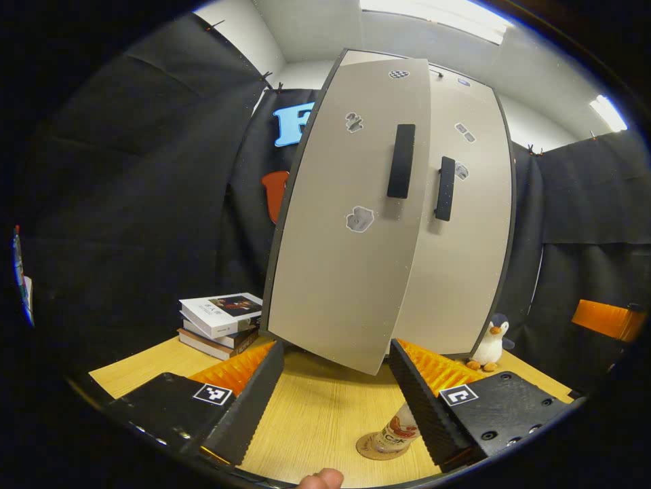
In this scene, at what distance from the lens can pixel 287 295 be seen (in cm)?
42.3

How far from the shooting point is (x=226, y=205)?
1.023 meters

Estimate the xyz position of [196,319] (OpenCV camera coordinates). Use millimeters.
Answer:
(-344, 219, 474)

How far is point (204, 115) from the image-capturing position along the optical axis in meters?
0.676

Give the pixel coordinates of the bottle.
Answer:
[399,429]

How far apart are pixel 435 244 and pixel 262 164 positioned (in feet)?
3.135

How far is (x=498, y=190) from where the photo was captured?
37.3 cm

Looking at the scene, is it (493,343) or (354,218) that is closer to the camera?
(354,218)

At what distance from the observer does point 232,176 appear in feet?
3.333

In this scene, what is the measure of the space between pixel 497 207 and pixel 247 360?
1.766ft

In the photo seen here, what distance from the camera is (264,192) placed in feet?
3.371

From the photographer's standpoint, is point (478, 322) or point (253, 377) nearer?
point (253, 377)

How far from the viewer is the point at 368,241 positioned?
0.339 metres

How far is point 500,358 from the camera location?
499mm

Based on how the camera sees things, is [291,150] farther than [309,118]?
Yes

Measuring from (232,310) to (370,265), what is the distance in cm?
47.6

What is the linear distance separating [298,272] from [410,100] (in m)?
0.450

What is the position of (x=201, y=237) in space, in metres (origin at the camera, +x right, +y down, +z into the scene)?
(-0.578, -0.040, 0.905)
